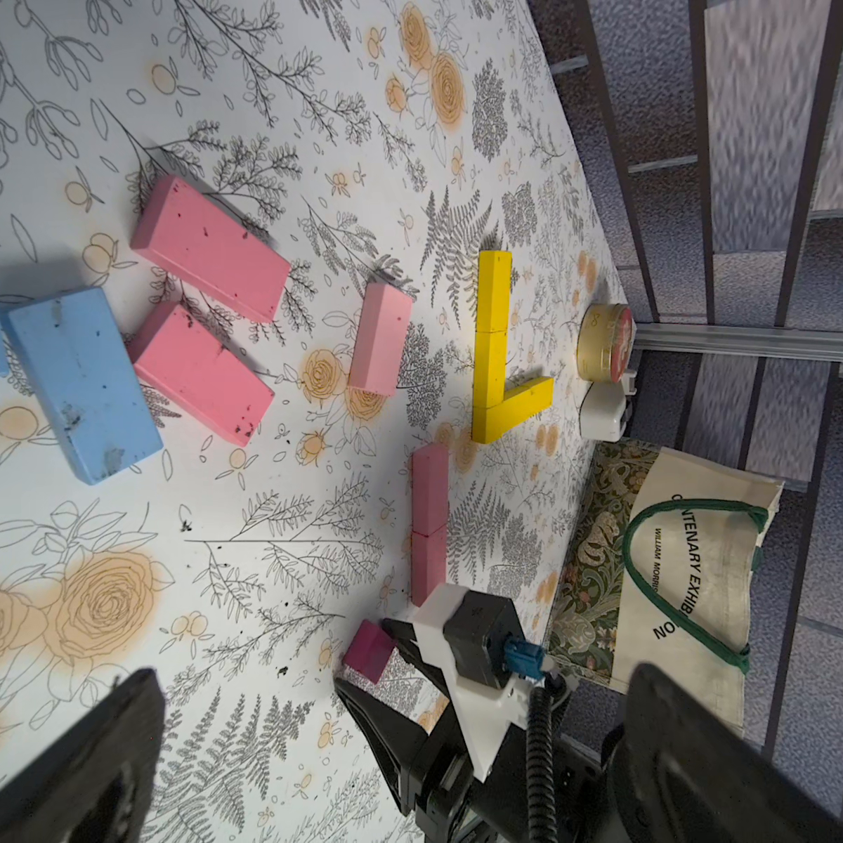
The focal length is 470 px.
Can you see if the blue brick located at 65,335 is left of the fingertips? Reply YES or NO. YES
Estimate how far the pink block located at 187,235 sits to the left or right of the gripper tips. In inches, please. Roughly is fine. left 3 in
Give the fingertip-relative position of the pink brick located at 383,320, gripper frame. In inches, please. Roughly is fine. left 0 in, then up 0 in, then forward 8 in
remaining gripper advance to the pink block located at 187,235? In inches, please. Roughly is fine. 5 in
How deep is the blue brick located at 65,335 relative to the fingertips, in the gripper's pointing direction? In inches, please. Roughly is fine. 3 in
